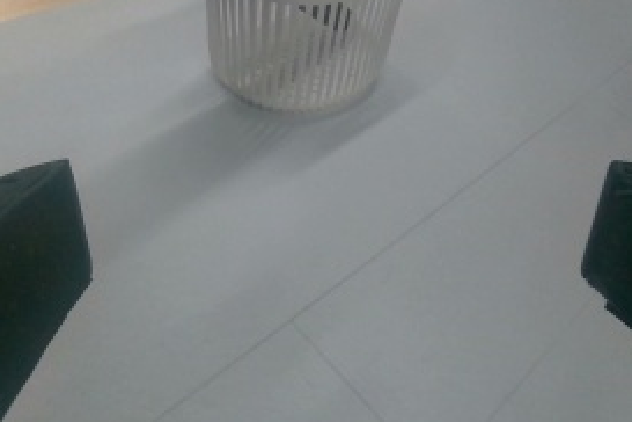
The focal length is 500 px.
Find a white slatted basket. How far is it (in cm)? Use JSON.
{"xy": [297, 33], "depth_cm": 27.3}
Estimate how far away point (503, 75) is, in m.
0.383
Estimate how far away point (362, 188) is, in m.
0.297
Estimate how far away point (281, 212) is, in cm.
28.0
